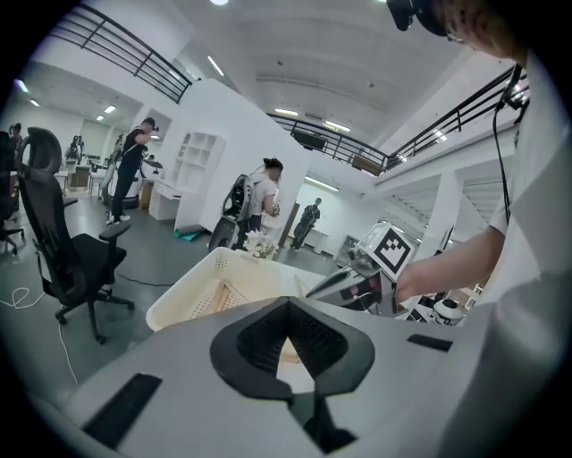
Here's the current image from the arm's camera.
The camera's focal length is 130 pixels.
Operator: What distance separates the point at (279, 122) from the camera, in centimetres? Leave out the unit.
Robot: 365.9
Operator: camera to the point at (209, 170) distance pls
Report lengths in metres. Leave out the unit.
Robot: 2.258
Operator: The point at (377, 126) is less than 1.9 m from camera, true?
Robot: No.
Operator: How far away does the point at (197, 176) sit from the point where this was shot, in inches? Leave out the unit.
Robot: 88.7
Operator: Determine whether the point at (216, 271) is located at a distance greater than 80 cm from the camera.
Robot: No.
